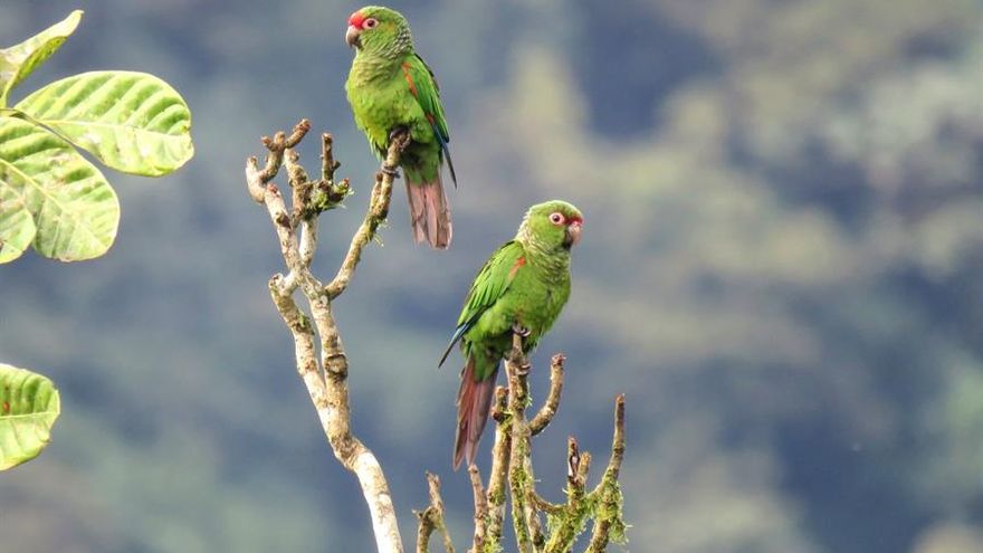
Q1. Please report the distance between the lens and the green parrot at column 509, row 310. Use cm. No need to be exact. Answer in JSON.
A1. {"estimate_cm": 133}

Q2. Please report the distance between the lens and the spot at pixel column 45, row 158. Use cm. No need to be exact. Answer in JSON.
A2. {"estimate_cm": 75}

Q3. Please report the distance between the lens and the spot at pixel column 524, row 288. Use cm. No need to be exact. Answer in JSON.
A3. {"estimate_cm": 134}

Q4. Please report the distance between the lens and the thin twig at column 370, row 218. Use cm. No need to be exact. Answer in JSON.
A4. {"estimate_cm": 113}

